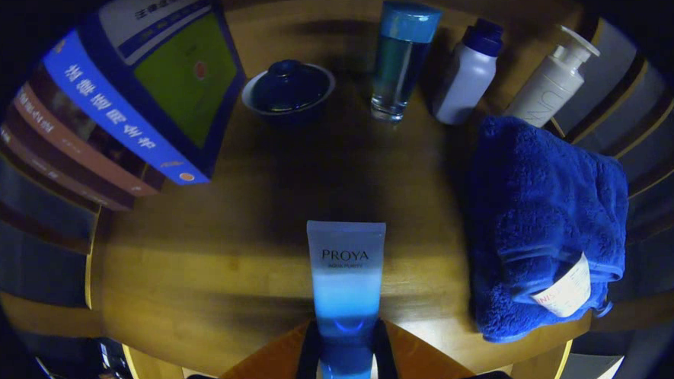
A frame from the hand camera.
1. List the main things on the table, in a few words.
Books, lidded bowl, bottles, squeeze tube, towel
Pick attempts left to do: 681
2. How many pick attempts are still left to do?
681 pick attempts
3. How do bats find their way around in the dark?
Most bats make high-pitched calls and listen for the echoes.
4. Quick one: depth of the blue tube at column 345, row 286?
11.1cm
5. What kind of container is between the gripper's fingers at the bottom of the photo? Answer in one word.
Tube
6. In terms of distance from the camera, by what margin does the spot at pixel column 391, row 265 exceed the spot at pixel column 445, row 365?
9.3cm
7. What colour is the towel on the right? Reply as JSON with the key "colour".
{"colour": "blue"}
8. Please report how much more distance separates the camera from the spot at pixel column 373, row 144 than from the wooden counter at column 222, row 266.
3.9cm
